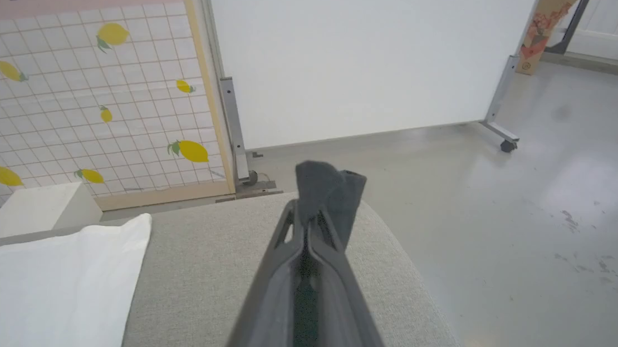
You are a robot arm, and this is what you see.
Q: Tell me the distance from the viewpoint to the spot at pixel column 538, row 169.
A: 106.0 centimeters, roughly.
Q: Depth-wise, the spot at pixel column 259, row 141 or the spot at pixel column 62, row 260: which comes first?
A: It looks like the spot at pixel column 62, row 260 is nearer.
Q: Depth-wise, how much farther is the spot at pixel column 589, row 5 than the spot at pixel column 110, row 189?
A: Approximately 108.7 centimeters.
